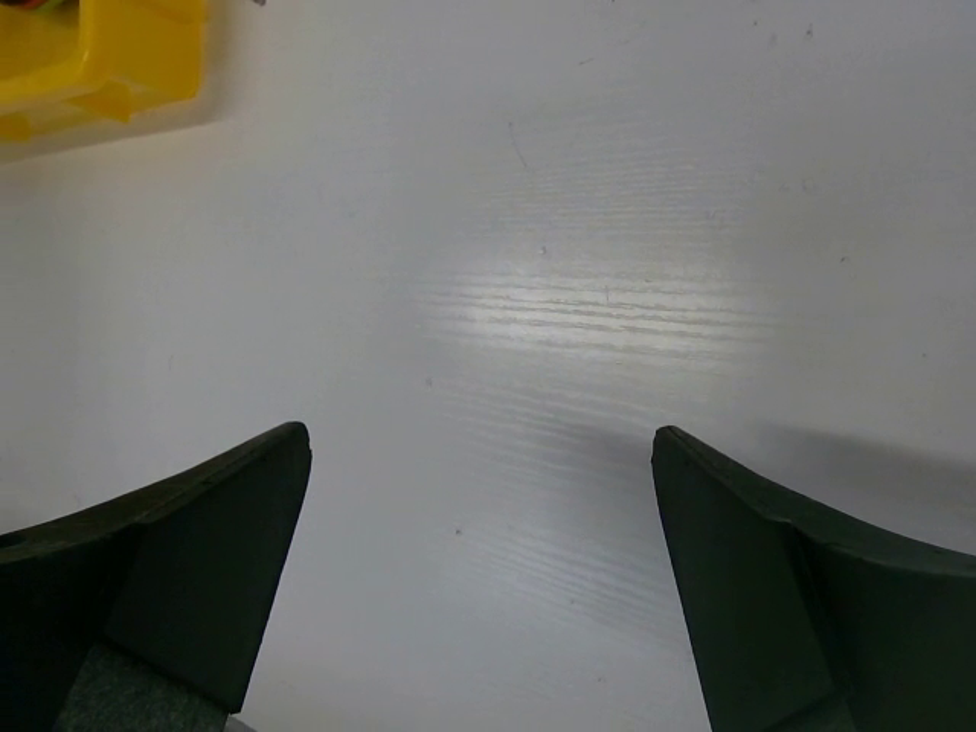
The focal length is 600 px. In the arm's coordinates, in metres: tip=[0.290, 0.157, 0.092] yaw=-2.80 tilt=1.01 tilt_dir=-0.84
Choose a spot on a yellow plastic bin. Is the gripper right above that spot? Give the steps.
Yellow plastic bin: at (83, 61)
Spot straight below the gripper: (596, 420)
Error right in the picture ≈ -0.219 m
Error up in the picture ≈ 0.160 m
Picture right, in the arm's axes = (cos(yaw), sin(yaw)) = (cos(-2.80), sin(-2.80)) = (-0.942, -0.335)
Picture up, in the arm's axes = (-sin(yaw), cos(yaw)) = (0.335, -0.942)
Move = error right × picture right + error up × picture up = -0.219 × (-0.942, -0.335) + 0.160 × (0.335, -0.942) = (0.260, -0.077) m
Target = tip + move = (0.290, 0.157) + (0.260, -0.077) = (0.550, 0.080) m
Distance to move = √(0.260² + (-0.077)²) = 0.271 m
Lined up (within 0.02 m)? 0.271 ≥ 0.02, so no
